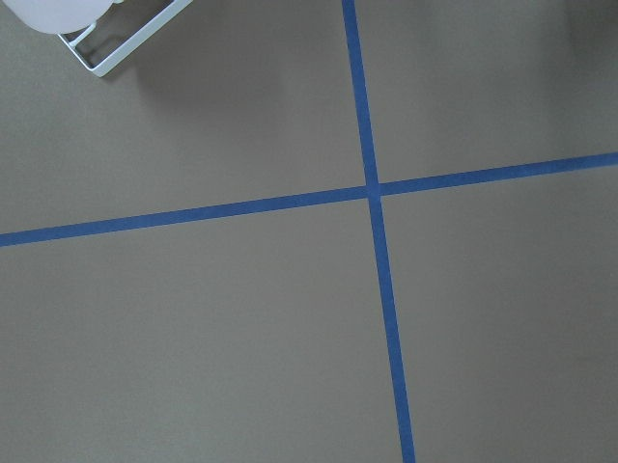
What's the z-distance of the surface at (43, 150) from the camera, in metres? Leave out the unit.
0.361
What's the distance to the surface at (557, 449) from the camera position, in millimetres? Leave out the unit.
353
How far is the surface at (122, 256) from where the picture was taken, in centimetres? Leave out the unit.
36.0
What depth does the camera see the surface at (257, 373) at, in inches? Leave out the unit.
14.1
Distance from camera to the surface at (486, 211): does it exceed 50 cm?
no
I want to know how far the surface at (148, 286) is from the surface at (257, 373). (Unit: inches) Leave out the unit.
4.4
